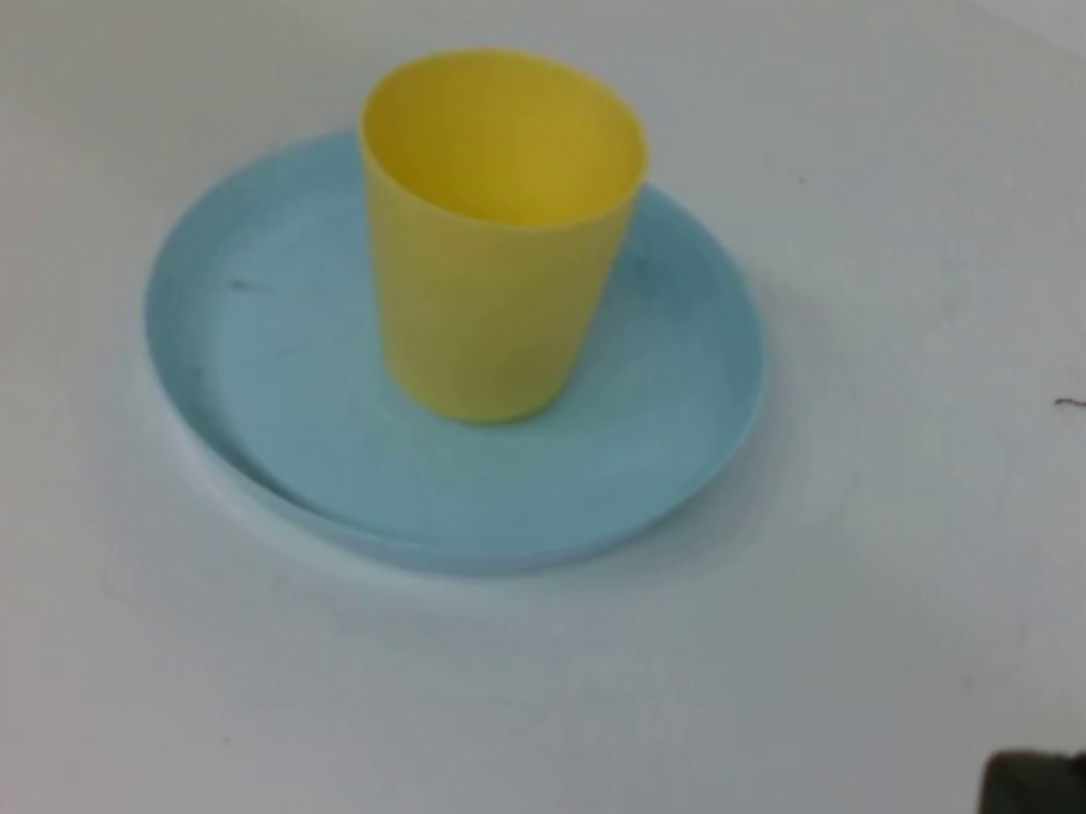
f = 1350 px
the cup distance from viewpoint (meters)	0.38
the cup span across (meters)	0.07
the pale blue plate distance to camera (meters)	0.40
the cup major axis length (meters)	0.10
